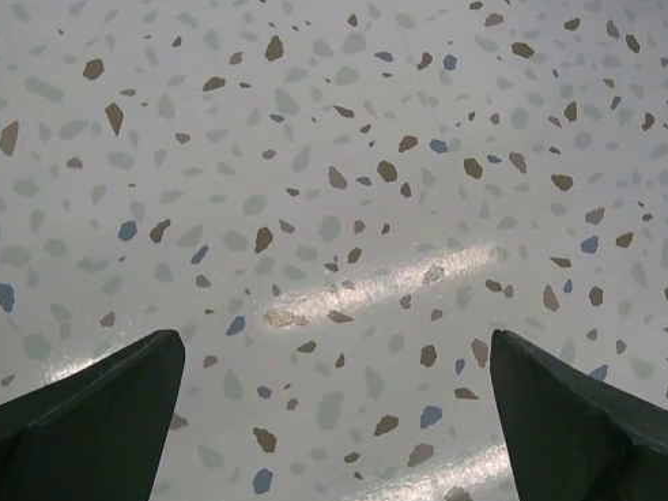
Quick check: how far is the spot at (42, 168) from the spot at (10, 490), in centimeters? about 36.7 centimeters
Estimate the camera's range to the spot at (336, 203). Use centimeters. about 40.6 centimeters
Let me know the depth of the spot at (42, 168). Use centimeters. about 39.2 centimeters
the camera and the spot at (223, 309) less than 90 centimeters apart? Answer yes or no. yes
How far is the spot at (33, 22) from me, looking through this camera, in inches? about 16.7 inches
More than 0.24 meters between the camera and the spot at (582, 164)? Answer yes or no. yes
